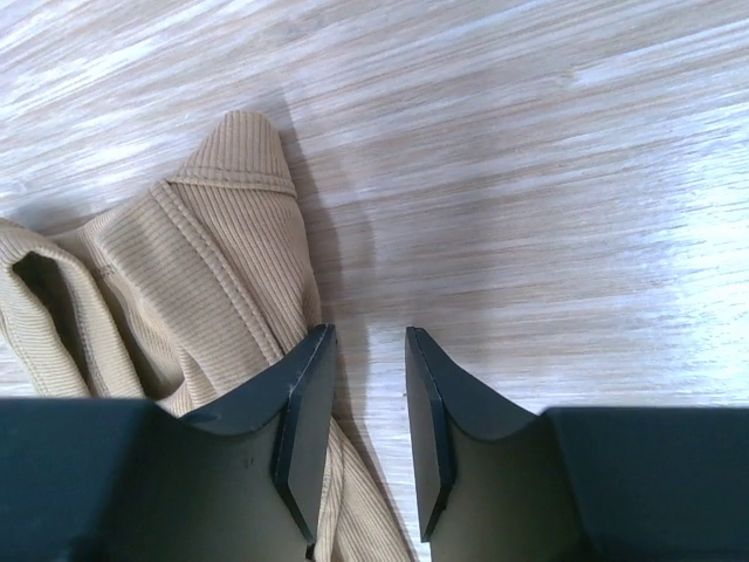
Query: Say whether the arm needs to shift left or right to align with the ribbed cloth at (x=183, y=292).
Result: Left
